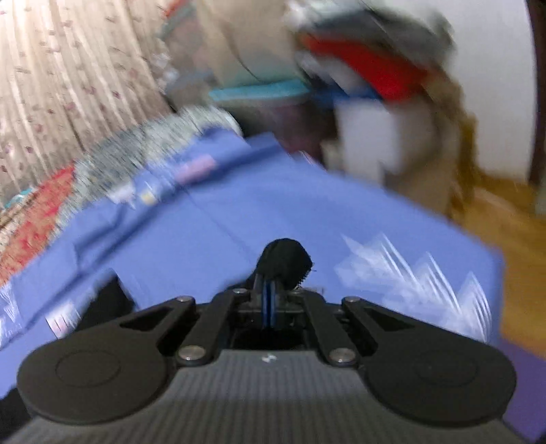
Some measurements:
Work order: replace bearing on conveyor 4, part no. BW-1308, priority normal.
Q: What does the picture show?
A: A black gripper holds a dark item over a bed with a blue patterned sheet, with bins and piled fabric in the background.
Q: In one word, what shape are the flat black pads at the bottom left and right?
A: Round
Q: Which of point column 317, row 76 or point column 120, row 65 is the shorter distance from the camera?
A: Point column 317, row 76 is nearer.
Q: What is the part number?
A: BW-1308
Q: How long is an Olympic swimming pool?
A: 50 metres
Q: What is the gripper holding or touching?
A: It is holding a piece of black, fabric-like material.
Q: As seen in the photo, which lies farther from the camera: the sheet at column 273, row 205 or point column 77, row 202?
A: It would be point column 77, row 202.
